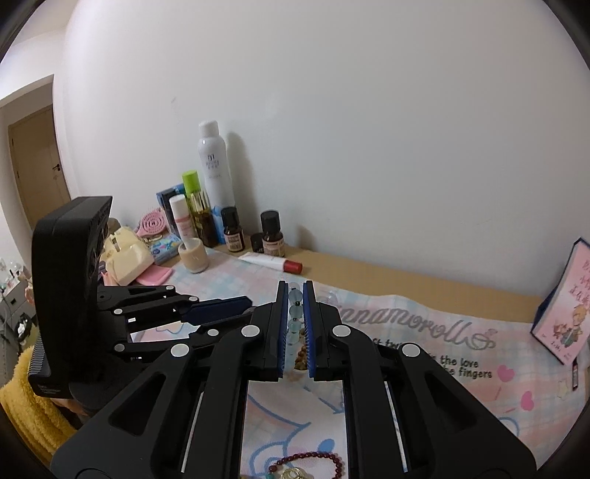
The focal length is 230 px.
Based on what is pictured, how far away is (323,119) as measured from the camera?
0.30 meters

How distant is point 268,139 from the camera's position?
0.35m

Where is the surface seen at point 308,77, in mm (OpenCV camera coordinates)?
(21, -230, 275)

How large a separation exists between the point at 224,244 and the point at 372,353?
40.7cm

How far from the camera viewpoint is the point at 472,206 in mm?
253

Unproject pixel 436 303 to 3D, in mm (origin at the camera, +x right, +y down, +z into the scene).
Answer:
(202, 98, 267)

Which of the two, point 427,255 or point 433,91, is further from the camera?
point 427,255

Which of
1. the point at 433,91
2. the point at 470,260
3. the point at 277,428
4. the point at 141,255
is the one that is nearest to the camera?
the point at 277,428

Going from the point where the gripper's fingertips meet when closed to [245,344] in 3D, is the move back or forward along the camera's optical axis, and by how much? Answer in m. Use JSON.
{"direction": "back", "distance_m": 0.060}

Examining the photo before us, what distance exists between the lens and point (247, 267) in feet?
1.20

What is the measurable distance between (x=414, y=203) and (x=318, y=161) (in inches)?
6.22

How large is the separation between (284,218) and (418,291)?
260 millimetres

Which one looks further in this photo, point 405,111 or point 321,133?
point 321,133

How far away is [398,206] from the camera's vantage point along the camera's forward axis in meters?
0.31

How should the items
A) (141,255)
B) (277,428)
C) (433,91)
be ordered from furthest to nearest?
(141,255) → (433,91) → (277,428)

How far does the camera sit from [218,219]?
40.9 cm

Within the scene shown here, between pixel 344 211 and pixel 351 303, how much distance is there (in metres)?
0.14

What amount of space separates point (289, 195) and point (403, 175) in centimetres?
19.1

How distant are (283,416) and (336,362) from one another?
0.17 meters

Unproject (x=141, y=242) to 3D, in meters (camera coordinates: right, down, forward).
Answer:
(-0.294, 0.015, 0.366)

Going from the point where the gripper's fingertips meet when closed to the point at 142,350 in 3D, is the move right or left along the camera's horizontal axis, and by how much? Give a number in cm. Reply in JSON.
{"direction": "left", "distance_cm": 7.1}

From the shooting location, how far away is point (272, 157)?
1.198ft

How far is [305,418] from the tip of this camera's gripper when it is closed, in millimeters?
145

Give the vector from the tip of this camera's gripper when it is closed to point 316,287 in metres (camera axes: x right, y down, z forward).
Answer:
(0.031, 0.040, 0.194)

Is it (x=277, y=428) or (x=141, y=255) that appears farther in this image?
(x=141, y=255)

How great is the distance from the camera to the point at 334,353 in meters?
0.07

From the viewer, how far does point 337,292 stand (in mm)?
310
